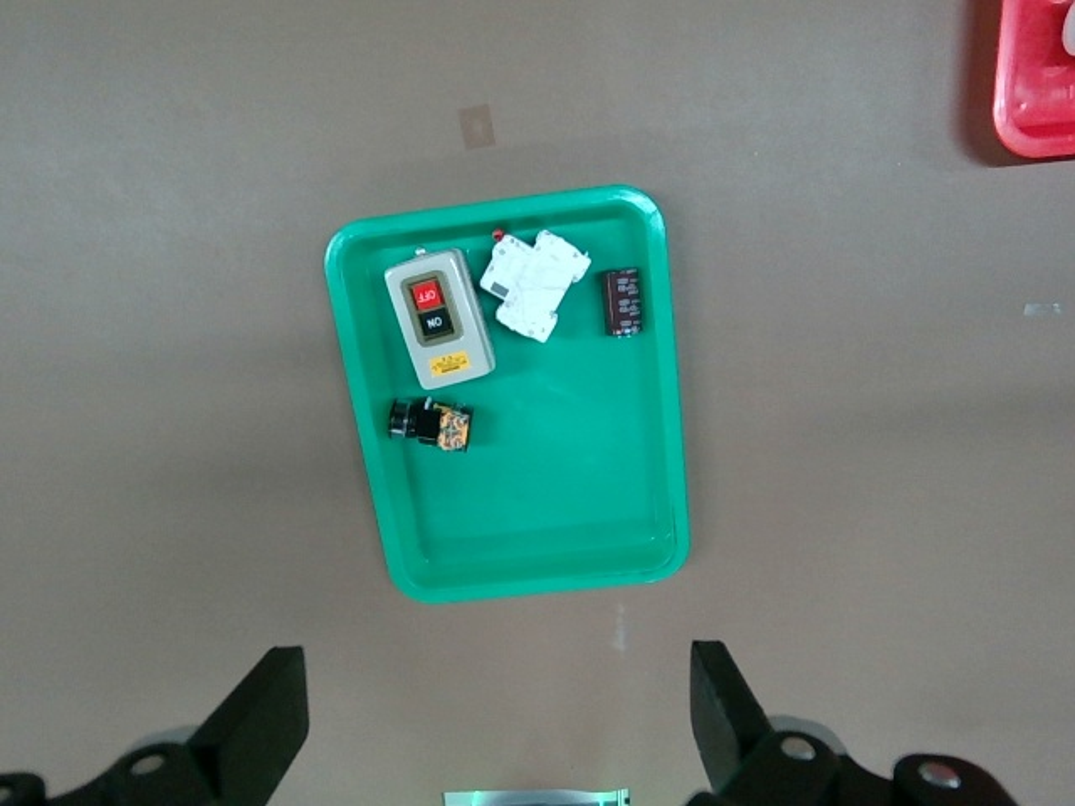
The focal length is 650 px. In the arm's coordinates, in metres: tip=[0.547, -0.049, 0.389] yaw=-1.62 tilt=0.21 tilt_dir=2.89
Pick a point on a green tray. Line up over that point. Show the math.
Green tray: at (565, 496)
Spot straight below the gripper: (549, 348)
Offset right in the picture: about 0.011 m
Offset up in the picture: about -0.132 m
Picture right, in the arm's axes = (cos(yaw), sin(yaw)) = (cos(-1.62), sin(-1.62)) = (-0.049, -0.999)
Picture up, in the arm's axes = (-sin(yaw), cos(yaw)) = (0.999, -0.049)
Move = offset right * picture right + offset up * picture up = 0.011 * (-0.049, -0.999) + (-0.132) * (0.999, -0.049) = (-0.132, -0.005) m
Target = tip + move = (0.547, -0.049) + (-0.132, -0.005) = (0.415, -0.054) m
Distance to move = sqrt((-0.132)^2 + (-0.005)^2) = 0.132 m
Lined up before the move (within 0.02 m)? 0.132 >= 0.02, so no
